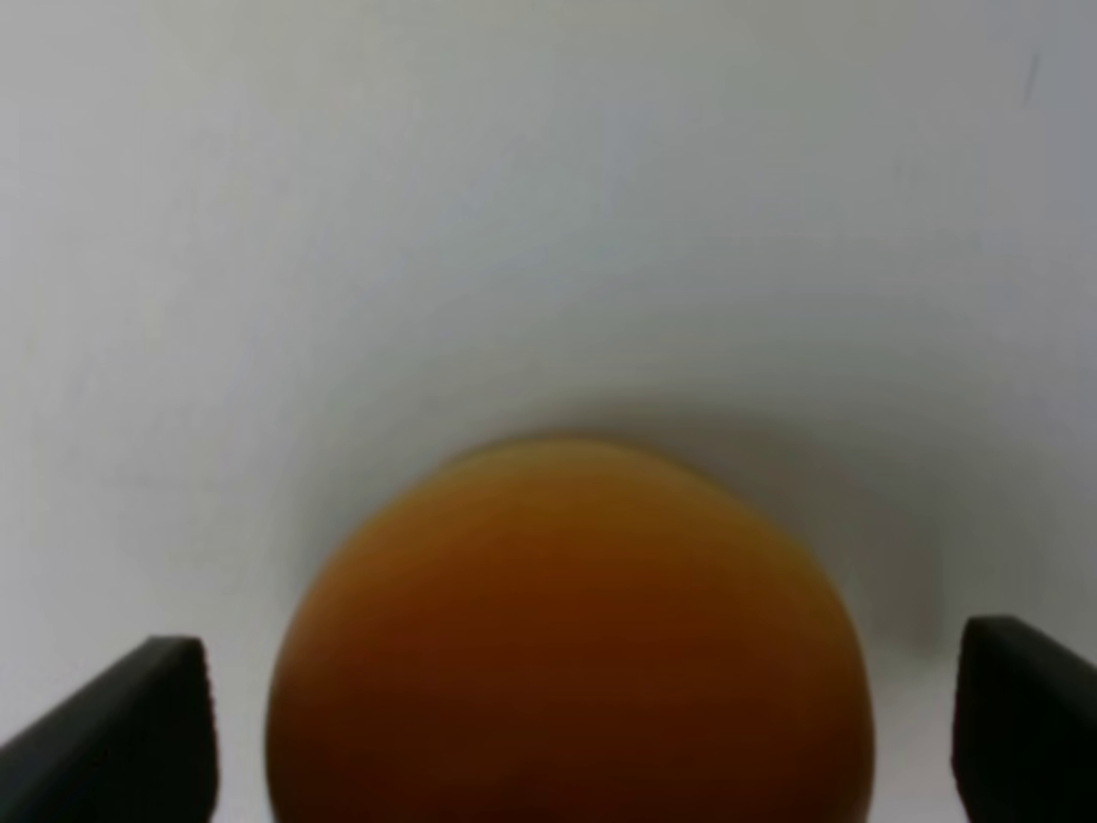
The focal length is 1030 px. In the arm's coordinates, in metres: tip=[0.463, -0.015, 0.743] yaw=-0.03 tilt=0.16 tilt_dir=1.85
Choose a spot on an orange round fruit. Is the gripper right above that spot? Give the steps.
Orange round fruit: at (566, 635)
Spot straight below the gripper: (588, 685)
Offset right in the image ≈ -0.002 m
Offset up in the image ≈ 0.012 m
Image right, in the arm's axes = (cos(yaw), sin(yaw)) = (cos(-0.03), sin(-0.03)) = (1.000, -0.030)
Image up, in the arm's axes = (-sin(yaw), cos(yaw)) = (0.030, 1.000)
Move = offset right * image right + offset up * image up = -0.002 * (1.000, -0.030) + 0.012 * (0.030, 1.000) = (-0.002, 0.012) m
New position = tip + move = (0.463, -0.015) + (-0.002, 0.012) = (0.461, -0.003) m
Distance to move = sqrt((-0.002)^2 + 0.012^2) = 0.012 m
Lined up (within 0.02 m)? 0.012 < 0.02, so yes
